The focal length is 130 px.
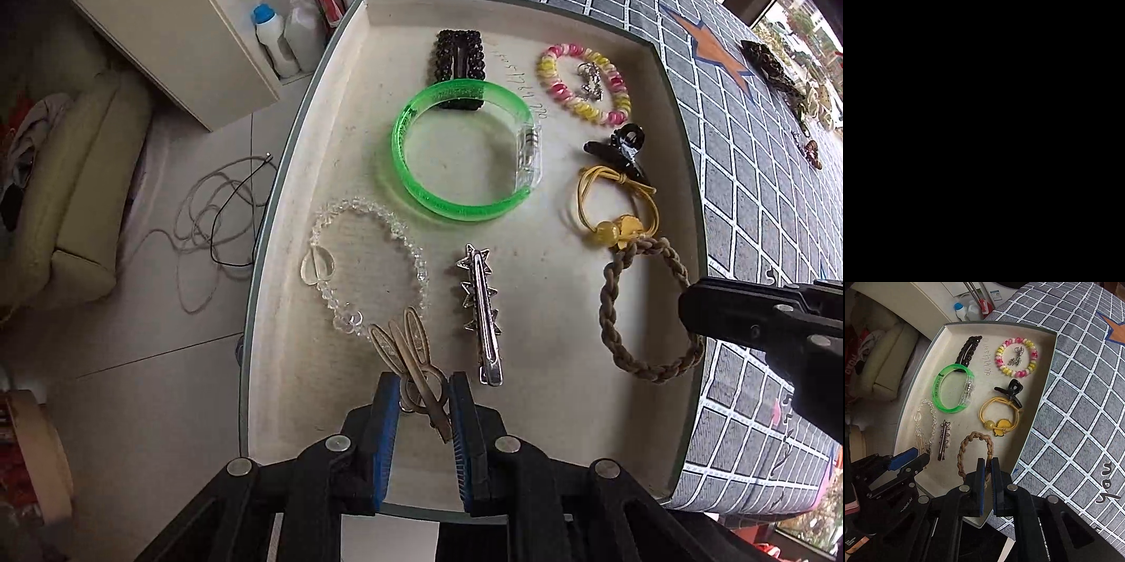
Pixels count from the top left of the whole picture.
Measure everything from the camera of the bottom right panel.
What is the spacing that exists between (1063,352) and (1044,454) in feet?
0.53

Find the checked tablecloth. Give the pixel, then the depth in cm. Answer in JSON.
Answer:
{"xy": [1098, 411], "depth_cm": 13.7}

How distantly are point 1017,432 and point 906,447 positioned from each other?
22.4 centimetres

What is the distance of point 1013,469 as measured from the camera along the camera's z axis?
0.448ft

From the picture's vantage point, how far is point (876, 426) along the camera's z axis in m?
1.27

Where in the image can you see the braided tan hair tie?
[975,452]

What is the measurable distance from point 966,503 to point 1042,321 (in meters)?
0.29

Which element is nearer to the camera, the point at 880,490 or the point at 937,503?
the point at 937,503

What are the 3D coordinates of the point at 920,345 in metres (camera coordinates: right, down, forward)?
(-0.673, -0.809, 1.105)

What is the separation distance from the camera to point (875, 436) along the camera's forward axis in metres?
1.28

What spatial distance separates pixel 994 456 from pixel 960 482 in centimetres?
7.1

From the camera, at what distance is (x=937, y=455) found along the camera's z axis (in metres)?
0.21

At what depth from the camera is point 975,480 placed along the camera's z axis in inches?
3.33

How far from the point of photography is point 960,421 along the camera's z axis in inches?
7.94

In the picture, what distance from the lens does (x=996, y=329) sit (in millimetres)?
185

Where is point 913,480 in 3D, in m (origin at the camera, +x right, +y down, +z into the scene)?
(-0.081, 0.065, 0.123)

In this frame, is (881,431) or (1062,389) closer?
(1062,389)

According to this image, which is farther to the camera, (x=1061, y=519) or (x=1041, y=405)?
(x=1041, y=405)

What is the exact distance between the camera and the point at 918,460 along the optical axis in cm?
16.4
